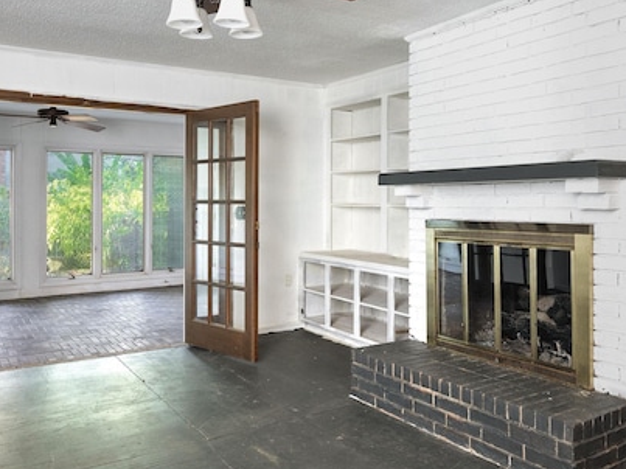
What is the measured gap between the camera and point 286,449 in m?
3.01

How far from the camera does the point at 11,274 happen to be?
754 centimetres

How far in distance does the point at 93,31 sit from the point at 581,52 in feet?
10.2

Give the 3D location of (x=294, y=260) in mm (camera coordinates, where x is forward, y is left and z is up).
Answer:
(5764, 200, -261)

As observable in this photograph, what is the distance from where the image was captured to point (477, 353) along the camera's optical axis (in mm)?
3647

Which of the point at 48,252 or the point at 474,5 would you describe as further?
the point at 48,252

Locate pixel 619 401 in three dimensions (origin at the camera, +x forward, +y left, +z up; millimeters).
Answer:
(2899, -1490, -817)

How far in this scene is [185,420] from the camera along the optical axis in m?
3.37

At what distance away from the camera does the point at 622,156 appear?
9.68 ft

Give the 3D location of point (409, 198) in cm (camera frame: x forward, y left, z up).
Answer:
(406, -67, 26)

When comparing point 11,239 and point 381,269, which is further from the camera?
point 11,239

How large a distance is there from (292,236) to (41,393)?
2793 millimetres

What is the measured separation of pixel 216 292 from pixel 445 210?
2.15 m

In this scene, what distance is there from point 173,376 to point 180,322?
1.99 metres

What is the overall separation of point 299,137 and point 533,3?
2.82 metres

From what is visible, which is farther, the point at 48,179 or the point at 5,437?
the point at 48,179

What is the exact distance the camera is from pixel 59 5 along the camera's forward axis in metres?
3.33

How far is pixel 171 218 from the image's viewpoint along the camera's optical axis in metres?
9.02

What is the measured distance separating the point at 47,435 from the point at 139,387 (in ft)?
2.88

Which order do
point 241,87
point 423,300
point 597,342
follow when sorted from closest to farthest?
1. point 597,342
2. point 423,300
3. point 241,87

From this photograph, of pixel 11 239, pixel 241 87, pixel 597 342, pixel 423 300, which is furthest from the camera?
pixel 11 239

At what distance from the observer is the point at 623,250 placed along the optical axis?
296cm

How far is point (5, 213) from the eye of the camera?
7576 millimetres
